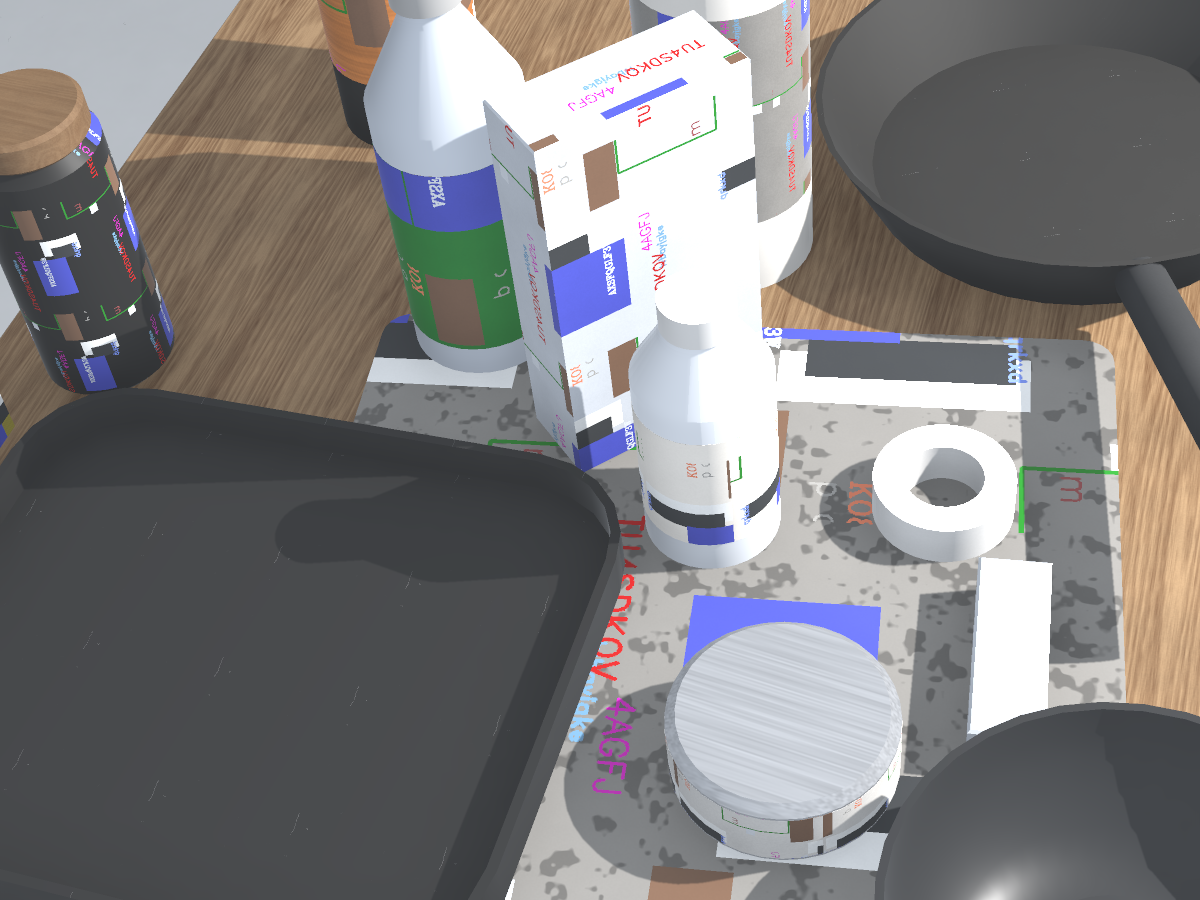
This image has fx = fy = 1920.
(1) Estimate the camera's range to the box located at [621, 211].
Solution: Approximately 73.1 cm
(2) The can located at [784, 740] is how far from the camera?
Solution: Approximately 67.6 cm
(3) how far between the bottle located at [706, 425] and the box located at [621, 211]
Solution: Approximately 8.9 cm
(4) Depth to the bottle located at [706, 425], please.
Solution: Approximately 71.4 cm
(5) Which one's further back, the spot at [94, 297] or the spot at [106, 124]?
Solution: The spot at [106, 124]
